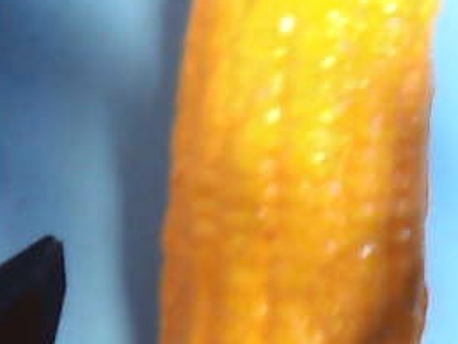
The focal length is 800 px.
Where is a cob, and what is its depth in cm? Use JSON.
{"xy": [295, 204], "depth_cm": 15.2}
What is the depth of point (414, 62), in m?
0.16
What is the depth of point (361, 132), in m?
0.16
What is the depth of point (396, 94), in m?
0.16
